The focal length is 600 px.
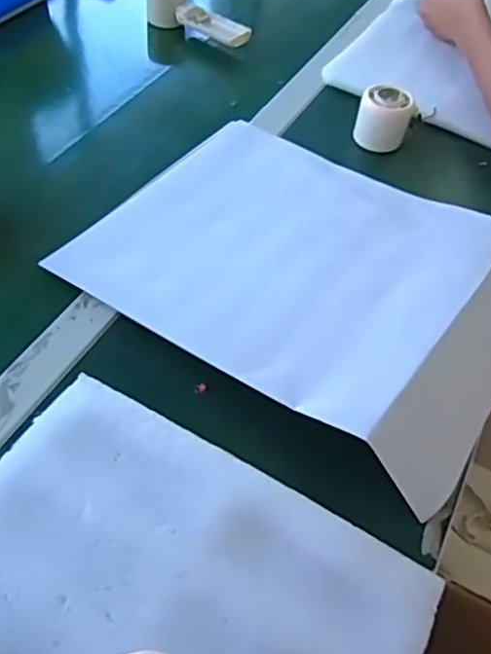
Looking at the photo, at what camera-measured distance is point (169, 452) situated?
1.338ft

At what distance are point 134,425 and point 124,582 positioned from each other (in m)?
0.104

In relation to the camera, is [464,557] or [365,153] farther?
[365,153]

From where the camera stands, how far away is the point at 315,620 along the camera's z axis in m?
0.353

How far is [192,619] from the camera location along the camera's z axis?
34.1 centimetres

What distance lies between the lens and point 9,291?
54.9 centimetres

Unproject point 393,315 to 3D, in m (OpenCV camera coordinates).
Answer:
(0.118, -0.009, 0.496)

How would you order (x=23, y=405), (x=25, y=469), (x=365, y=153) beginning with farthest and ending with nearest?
1. (x=365, y=153)
2. (x=23, y=405)
3. (x=25, y=469)

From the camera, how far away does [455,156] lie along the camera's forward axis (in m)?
0.706

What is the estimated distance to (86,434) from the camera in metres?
0.406

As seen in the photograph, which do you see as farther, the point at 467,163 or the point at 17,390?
the point at 467,163

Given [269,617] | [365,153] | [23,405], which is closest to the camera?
[269,617]

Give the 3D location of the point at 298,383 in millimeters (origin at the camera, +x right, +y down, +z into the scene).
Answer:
(39, 42, 451)

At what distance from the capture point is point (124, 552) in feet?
1.188

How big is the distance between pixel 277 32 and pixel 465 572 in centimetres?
137.7

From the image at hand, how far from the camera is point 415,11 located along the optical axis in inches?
34.96

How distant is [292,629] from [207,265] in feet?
0.965

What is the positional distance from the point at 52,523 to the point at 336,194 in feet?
1.360

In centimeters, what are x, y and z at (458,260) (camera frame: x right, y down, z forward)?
(18.6, -5.9, 54.5)

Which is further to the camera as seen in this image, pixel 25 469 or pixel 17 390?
pixel 17 390

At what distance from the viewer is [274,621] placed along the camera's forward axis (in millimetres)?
349

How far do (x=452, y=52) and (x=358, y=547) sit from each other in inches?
27.95

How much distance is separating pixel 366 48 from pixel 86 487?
0.694 metres
